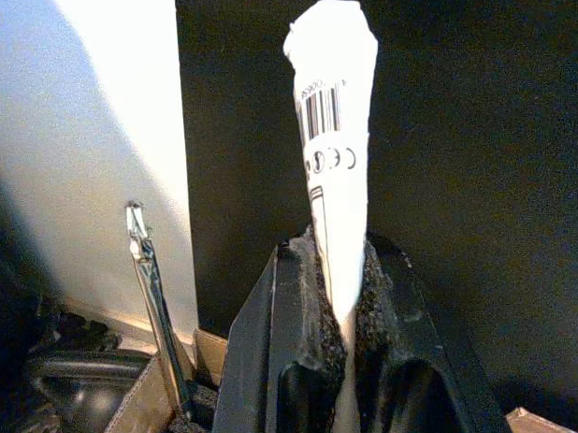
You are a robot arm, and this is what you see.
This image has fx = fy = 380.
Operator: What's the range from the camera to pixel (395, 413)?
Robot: It's about 0.065 m away.
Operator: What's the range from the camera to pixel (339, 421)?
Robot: It's about 0.069 m away.
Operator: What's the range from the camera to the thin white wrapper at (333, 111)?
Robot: It's about 0.075 m away.
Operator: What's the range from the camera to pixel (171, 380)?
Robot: It's about 0.428 m away.
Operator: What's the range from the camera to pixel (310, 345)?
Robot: It's about 0.062 m away.
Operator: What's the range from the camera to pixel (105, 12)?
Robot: It's about 0.307 m away.
